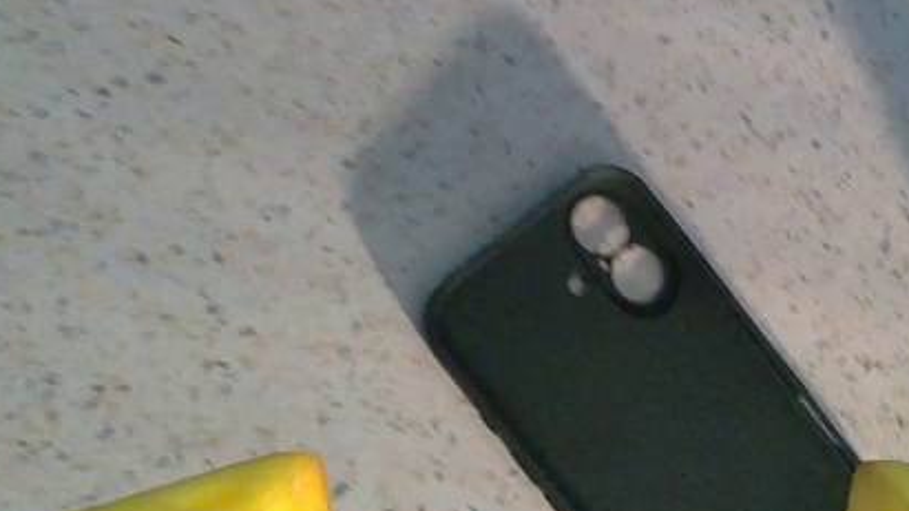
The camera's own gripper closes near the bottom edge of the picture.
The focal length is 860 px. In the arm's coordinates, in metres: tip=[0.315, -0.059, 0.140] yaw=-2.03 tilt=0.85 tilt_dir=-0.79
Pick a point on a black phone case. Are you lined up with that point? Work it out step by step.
Black phone case: pixel (664, 434)
Where the gripper would land if lowered vertically: (404, 487)
Offset right in the picture: about 0.068 m
Offset up in the picture: about 0.014 m
Picture right, in the arm's axes = (cos(yaw), sin(yaw)) = (cos(-2.03), sin(-2.03)) = (-0.443, -0.896)
Picture up, in the arm's axes = (-sin(yaw), cos(yaw)) = (0.896, -0.443)
Move = offset right * picture right + offset up * picture up = 0.068 * (-0.443, -0.896) + 0.014 * (0.896, -0.443) = (-0.018, -0.067) m
New position = tip + move = (0.315, -0.059) + (-0.018, -0.067) = (0.297, -0.126) m
Length of the move = sqrt((-0.018)^2 + (-0.067)^2) = 0.069 m
Lined up (within 0.02 m)? 0.069 >= 0.02, so no
